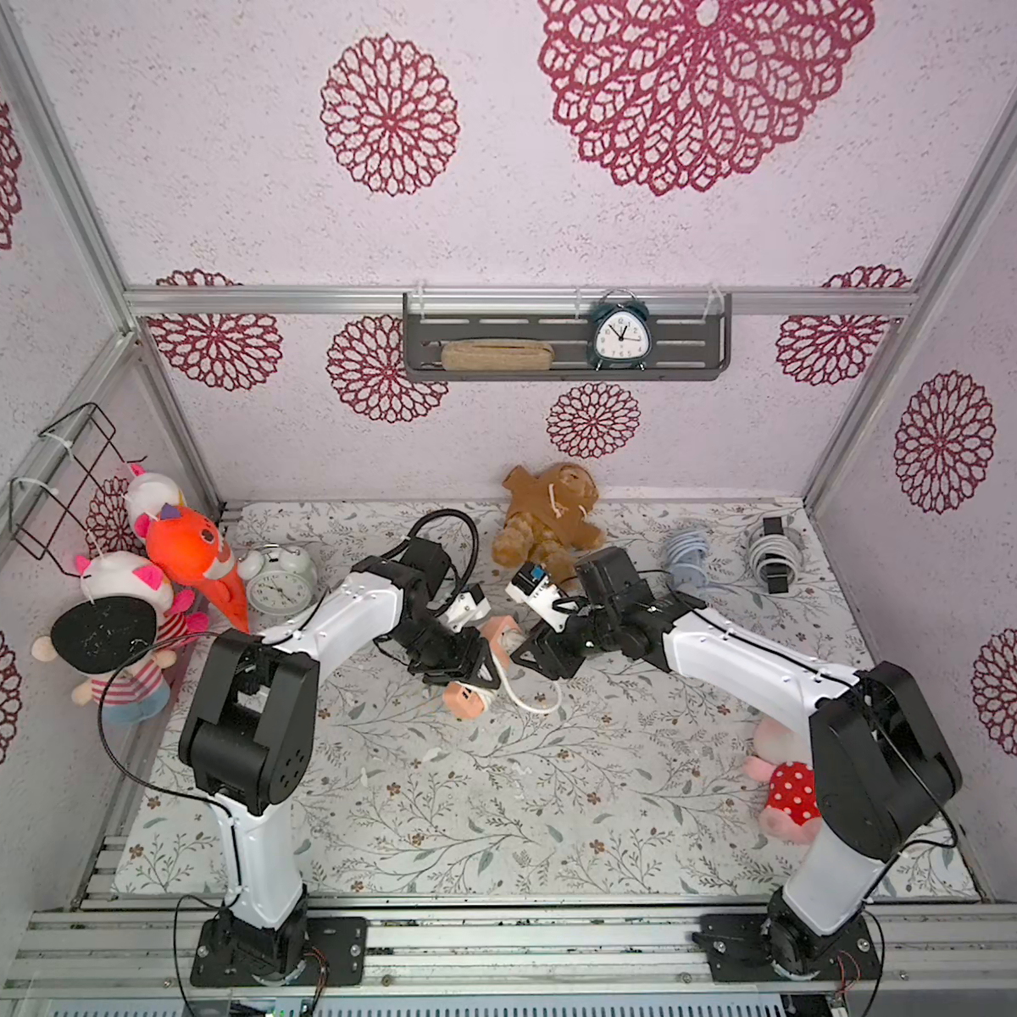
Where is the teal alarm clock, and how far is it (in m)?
(619, 336), 0.915 m
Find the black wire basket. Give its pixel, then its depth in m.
(54, 508), 0.769 m
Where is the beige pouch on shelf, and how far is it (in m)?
(457, 355), 0.902 m
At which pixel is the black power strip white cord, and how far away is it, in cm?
(775, 556), 106.0 cm
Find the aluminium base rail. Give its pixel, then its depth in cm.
(129, 951), 77.2 cm
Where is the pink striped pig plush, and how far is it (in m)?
(140, 577), 0.854 m
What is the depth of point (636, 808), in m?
0.868
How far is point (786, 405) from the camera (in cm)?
112.1
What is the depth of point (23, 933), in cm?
77.0
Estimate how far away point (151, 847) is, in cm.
83.5
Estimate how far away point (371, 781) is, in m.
0.891
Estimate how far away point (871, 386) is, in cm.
105.4
